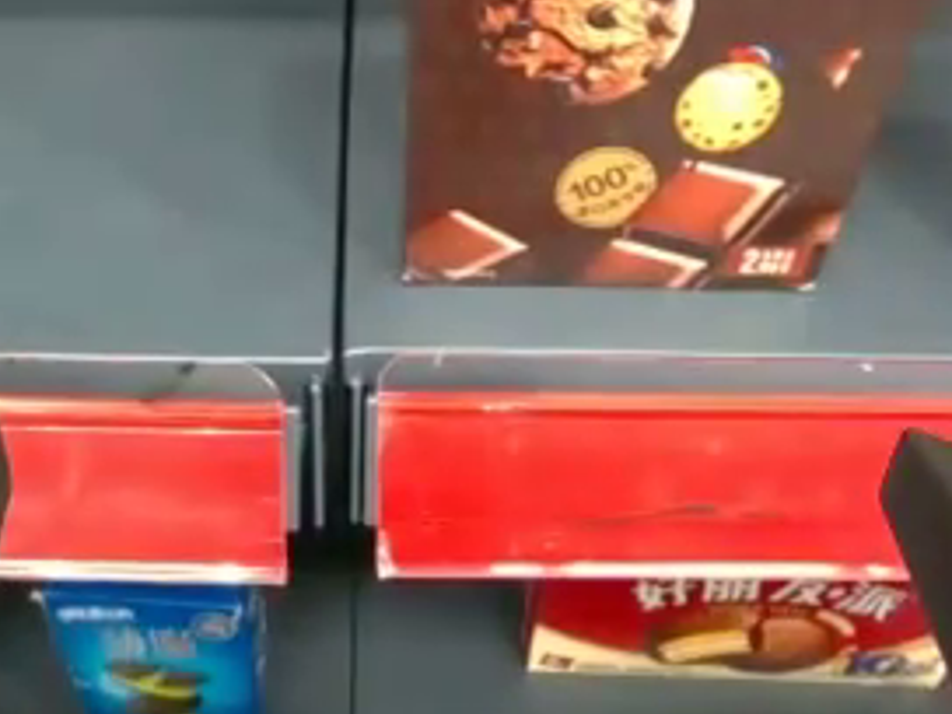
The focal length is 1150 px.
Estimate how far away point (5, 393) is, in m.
0.235
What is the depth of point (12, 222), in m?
0.264
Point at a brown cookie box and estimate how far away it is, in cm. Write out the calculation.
Location: (530, 99)
Edges: (411, 78), (897, 78)
Size in pixels = 897 - 411 = 486 px
Actual size ~ 9.0 cm
Depth = focal length * actual size / size in pixels = 1150 * 9.0 / 486 = 21.3 cm
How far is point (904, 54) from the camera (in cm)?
20.8
